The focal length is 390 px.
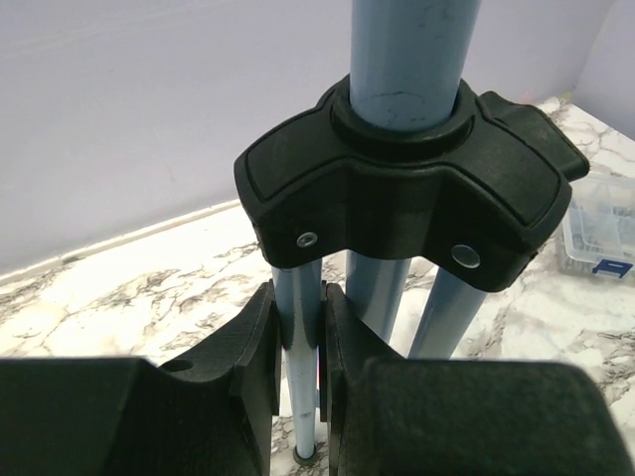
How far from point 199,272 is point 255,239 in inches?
3.11

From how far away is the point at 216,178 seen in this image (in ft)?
1.684

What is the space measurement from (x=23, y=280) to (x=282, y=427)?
36.8 centimetres

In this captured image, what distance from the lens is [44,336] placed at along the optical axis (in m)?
0.417

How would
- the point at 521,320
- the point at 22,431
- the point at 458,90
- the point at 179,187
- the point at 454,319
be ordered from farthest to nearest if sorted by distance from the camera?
the point at 179,187, the point at 521,320, the point at 454,319, the point at 458,90, the point at 22,431

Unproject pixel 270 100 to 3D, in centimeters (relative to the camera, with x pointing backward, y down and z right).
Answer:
(-46.9, -16.4, -5.6)

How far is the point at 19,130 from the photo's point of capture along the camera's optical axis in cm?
38.3

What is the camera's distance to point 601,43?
1.995 ft

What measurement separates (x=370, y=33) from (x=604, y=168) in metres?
0.620

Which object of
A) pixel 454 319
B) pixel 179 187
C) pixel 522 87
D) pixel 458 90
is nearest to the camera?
pixel 458 90

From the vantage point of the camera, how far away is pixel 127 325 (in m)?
0.420

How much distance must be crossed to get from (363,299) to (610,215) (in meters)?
0.450

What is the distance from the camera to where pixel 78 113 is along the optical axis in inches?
15.53

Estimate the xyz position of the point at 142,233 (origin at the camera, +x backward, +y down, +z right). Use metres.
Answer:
(-0.508, -0.006, -0.228)

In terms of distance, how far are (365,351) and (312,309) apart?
0.042 meters

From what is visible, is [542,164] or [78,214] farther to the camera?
[78,214]

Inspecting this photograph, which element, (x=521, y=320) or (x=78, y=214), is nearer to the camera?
(x=521, y=320)

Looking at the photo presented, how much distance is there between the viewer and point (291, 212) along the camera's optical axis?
0.084m

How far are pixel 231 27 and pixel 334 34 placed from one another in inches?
4.64

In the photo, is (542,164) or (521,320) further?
(521,320)

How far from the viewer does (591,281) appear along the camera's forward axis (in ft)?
1.386

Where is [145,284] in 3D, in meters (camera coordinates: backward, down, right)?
(-0.454, 0.055, -0.201)

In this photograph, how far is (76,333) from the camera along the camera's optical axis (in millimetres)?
417
